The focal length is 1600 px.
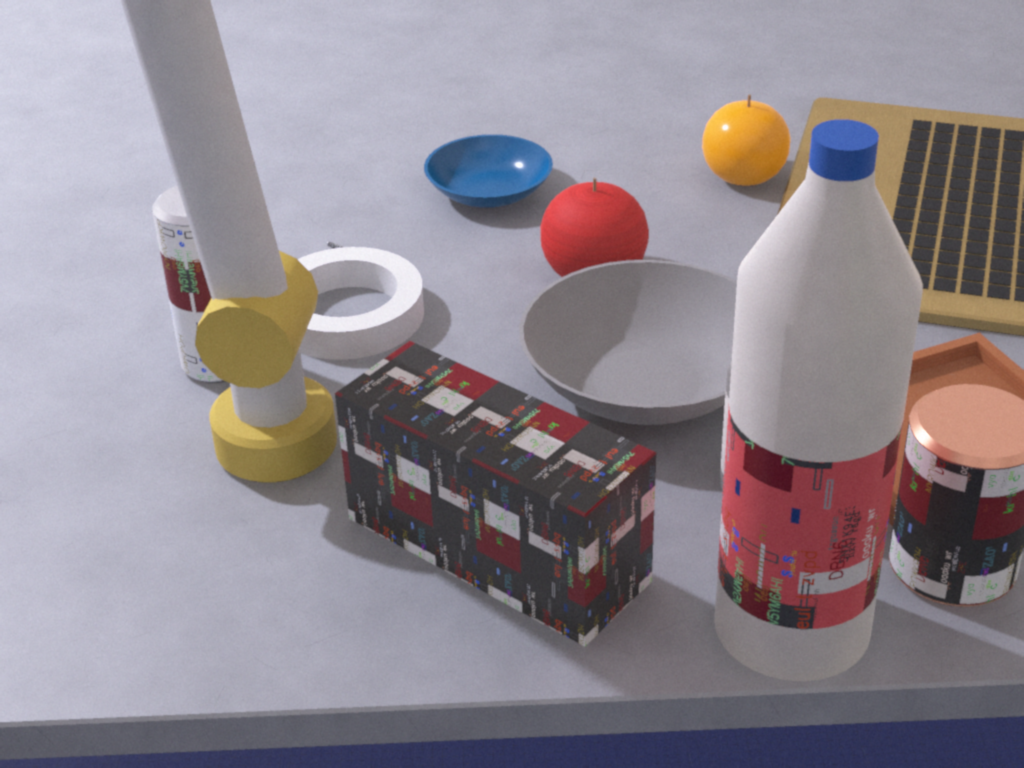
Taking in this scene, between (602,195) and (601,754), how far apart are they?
893mm

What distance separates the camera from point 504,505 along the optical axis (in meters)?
0.883

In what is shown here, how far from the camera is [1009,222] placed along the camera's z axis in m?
1.230

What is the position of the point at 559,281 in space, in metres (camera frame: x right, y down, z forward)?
(0.033, -0.072, 1.120)

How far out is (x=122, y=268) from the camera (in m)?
1.236

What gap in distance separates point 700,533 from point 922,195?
17.03 inches

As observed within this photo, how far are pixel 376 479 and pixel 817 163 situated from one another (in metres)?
0.352

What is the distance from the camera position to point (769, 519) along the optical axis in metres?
0.816

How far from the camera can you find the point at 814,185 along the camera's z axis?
0.732m

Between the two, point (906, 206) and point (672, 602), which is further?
point (906, 206)

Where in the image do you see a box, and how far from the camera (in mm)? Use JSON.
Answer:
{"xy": [499, 489], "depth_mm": 878}

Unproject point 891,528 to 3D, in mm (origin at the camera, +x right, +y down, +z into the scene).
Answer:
(231, 88, 973)

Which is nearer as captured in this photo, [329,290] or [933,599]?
[933,599]

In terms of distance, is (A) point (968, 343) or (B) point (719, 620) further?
(A) point (968, 343)

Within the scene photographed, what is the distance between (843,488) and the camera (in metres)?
0.795

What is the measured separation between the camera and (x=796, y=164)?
4.311 feet

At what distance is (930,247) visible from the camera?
3.952 feet

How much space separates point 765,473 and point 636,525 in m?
0.116
